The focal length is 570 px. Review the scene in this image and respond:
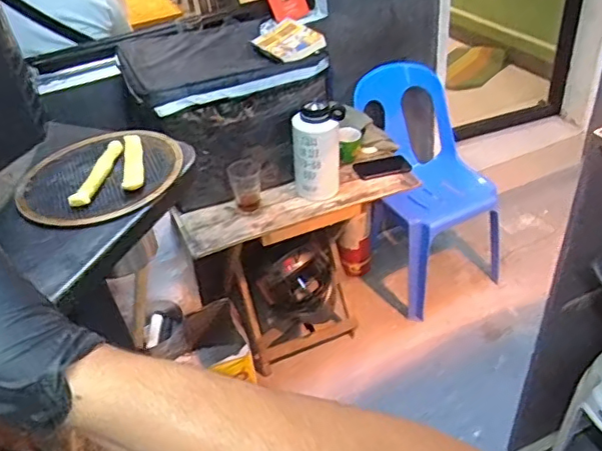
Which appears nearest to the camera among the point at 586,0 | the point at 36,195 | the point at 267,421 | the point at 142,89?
the point at 267,421

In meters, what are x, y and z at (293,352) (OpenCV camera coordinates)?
(-0.025, 0.448, 1.991)

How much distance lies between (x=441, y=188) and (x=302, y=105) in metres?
0.84

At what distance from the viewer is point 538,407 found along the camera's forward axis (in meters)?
1.53

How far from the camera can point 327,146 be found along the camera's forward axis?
4.869 feet

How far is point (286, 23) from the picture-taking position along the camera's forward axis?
1.62 meters

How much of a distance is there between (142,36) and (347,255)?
1082mm

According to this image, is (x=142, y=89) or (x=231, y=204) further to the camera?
(x=231, y=204)

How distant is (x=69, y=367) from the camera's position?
0.848 feet

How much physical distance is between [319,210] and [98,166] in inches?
30.57

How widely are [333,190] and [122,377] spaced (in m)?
1.30

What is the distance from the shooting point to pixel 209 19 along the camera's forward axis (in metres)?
1.76

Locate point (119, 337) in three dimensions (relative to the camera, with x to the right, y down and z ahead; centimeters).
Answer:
(-41.1, 25.4, 128.3)

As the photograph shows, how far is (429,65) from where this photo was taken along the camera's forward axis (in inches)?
81.29

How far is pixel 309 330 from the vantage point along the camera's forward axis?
6.508ft

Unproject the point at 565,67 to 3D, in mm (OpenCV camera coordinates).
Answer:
(1192, -713, 2542)

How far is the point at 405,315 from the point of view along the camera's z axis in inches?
84.19

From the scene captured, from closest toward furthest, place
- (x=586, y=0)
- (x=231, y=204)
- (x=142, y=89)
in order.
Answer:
(x=142, y=89) < (x=231, y=204) < (x=586, y=0)

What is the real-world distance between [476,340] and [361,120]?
87.7 cm

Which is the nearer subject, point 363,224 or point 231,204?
point 231,204

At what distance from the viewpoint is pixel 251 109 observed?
1493mm

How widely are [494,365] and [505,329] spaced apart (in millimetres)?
172
